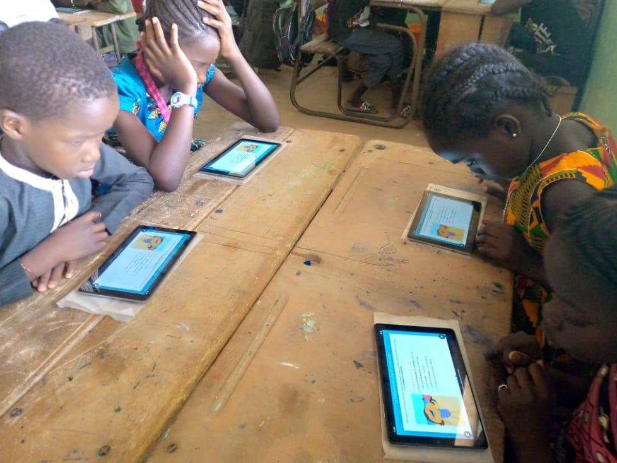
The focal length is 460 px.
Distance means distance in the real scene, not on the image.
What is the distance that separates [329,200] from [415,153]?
1.51ft

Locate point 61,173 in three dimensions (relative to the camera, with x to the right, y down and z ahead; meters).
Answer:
(-0.52, -0.12, 0.97)

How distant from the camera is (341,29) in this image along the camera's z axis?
355 cm

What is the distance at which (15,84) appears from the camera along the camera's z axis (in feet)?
2.76

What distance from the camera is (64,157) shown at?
3.05ft

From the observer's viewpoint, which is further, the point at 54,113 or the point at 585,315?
the point at 54,113

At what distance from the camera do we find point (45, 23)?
91cm

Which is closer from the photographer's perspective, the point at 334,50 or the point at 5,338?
the point at 5,338

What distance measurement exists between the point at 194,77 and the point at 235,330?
88cm

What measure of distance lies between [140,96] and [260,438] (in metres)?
1.23

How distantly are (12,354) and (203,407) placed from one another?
35 cm

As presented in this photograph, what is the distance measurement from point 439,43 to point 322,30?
2106 mm

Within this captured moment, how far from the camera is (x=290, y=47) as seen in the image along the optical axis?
3.57 m

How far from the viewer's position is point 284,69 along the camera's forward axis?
5.09 metres

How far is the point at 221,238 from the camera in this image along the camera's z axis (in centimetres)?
109

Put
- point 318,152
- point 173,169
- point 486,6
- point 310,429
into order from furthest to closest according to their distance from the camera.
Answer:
point 486,6 > point 318,152 > point 173,169 > point 310,429

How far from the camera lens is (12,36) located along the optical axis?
84 cm

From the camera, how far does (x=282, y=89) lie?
14.9 ft

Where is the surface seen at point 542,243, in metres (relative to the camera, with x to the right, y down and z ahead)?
(0.57, 0.03, 1.11)

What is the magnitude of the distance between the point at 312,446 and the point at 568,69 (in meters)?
3.50

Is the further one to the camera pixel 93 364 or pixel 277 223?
pixel 277 223

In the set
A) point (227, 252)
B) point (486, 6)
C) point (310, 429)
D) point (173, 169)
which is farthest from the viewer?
point (486, 6)

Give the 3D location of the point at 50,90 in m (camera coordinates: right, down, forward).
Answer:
(-0.48, -0.26, 0.85)
